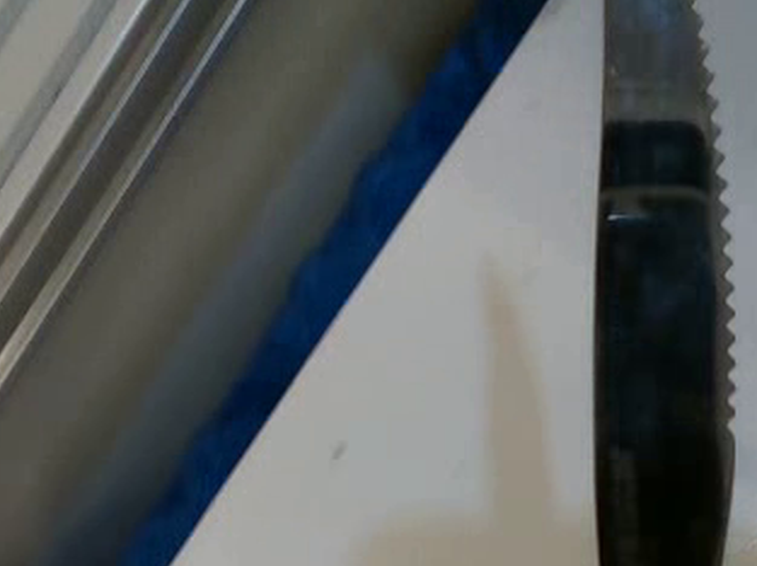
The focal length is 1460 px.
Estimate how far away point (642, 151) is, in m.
0.160
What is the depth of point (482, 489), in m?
0.434
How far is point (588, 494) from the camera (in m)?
0.423
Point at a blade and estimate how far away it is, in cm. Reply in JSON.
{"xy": [663, 315], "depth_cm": 16.0}
